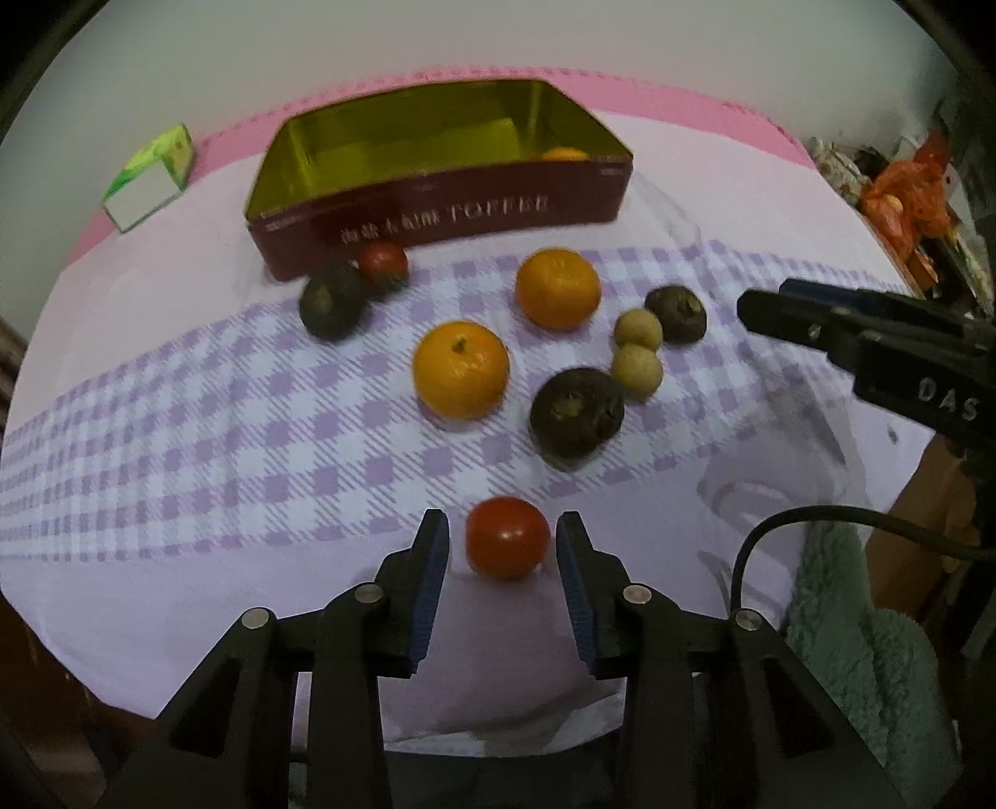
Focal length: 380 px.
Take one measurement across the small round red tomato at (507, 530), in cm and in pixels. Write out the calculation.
Real size ≈ 3.1 cm
Edge pixels: (507, 496), (507, 581)
Apparent size = 581 − 496 = 85 px
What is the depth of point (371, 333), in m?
0.18
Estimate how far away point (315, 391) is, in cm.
17.0
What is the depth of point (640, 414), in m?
0.17
